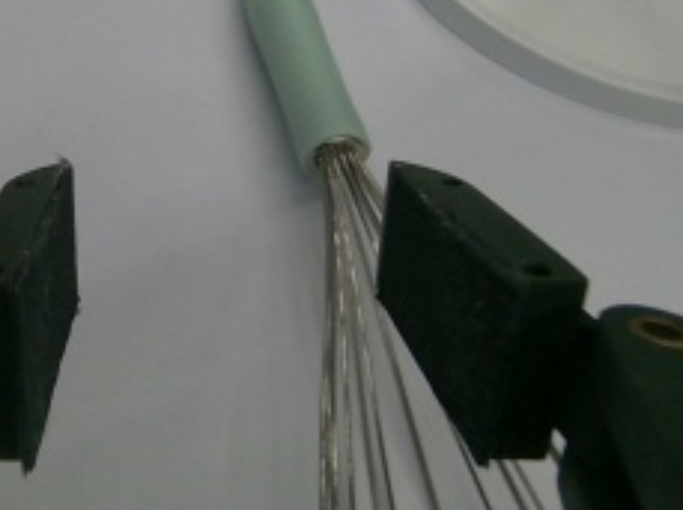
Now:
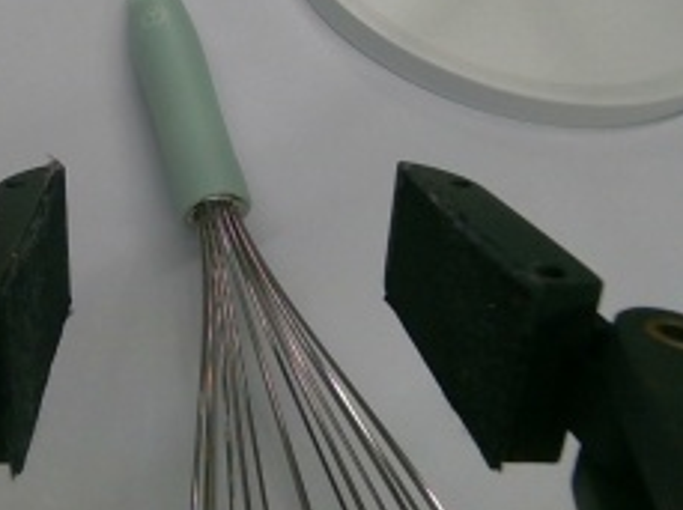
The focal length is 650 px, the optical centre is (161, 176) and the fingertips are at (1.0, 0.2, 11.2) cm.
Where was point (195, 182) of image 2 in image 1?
[315, 126]
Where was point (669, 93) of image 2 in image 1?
out of view
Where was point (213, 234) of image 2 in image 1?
[334, 176]
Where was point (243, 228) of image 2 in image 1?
[363, 171]
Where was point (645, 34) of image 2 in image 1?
out of view
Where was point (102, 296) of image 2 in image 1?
[203, 247]
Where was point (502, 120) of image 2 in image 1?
[594, 112]
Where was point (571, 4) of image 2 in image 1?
[665, 12]
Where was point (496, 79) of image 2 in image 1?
[592, 71]
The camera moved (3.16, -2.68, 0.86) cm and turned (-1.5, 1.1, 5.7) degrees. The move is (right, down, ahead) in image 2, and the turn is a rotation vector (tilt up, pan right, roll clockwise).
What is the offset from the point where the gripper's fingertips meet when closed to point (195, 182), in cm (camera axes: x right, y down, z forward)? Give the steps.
Same point in image 1: (315, 126)
Lens distortion: small
Without the rotation = (315, 126) rotated by (1.5, -1.1, -5.7) degrees = (296, 95)
Parallax in x = 296 - 195 = 101 px
Pixels from centre = 296 - 161 = 135 px
Depth = (focal length * move right - pixels from centre * move ahead) / parallax = (650 * 3.16 - 135 * 0.86) / 101 = (2054 - 116.1) / 101 = 1937.9 / 101 = 19.2 cm
Right of the camera = (x - centre x) * depth / focal length = (195 - 161) * 19.2 / 650 = 1.0 cm
Down from the camera = (y - centre y) * depth / focal length = (182 - 176) * 19.2 / 650 = 0.2 cm
From the fingertips = (right, down, depth) - fingertips = (1.0, 0.2, 19.2) - (1.0, 0.2, 11.2) = (0.0, 0.0, 8.0) cm
Would closing now pinch that exact spot? no
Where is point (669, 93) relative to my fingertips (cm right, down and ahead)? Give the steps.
Same point in image 1: out of view, so can't triangulate
Depth by eye: about 24.4 cm
Right of the camera: about 19.3 cm
Down from the camera: about -3.1 cm
From the fingertips = (right, down, depth) - fingertips = (19.3, -3.1, 24.4) - (1.0, 0.2, 11.2) = (18.3, -3.3, 13.2) cm
Would closing now pinch that exact spot? no
